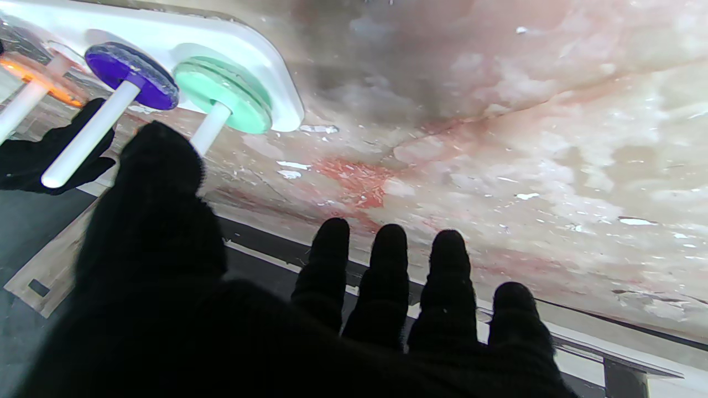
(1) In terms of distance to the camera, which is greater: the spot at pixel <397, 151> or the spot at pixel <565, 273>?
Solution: The spot at pixel <565, 273>
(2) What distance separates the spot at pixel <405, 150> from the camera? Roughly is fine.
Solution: 201 mm
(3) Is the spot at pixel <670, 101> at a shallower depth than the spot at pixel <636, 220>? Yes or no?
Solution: Yes
